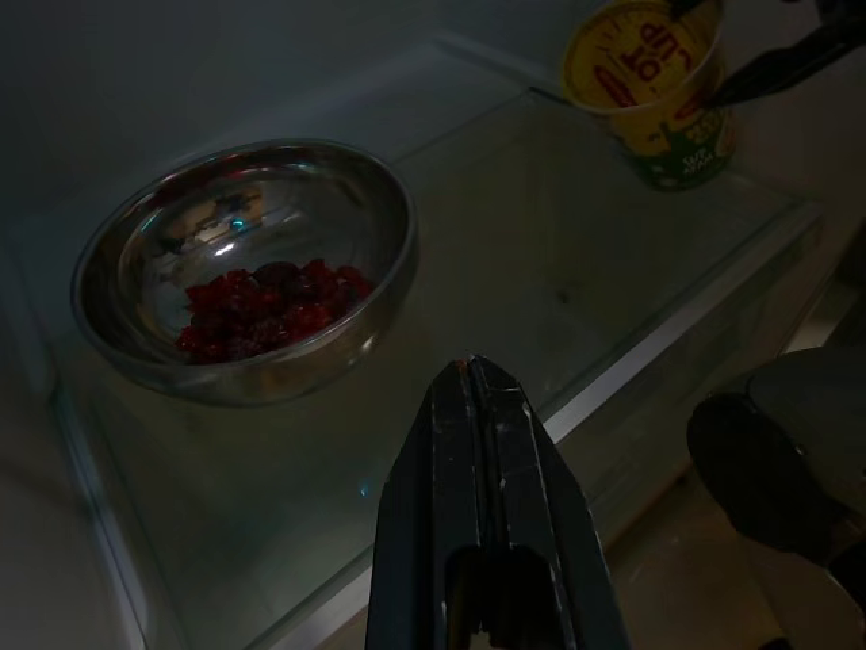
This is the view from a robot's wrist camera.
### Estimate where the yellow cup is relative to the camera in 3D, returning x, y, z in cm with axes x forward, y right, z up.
(31.6, 12.1, 14.8)

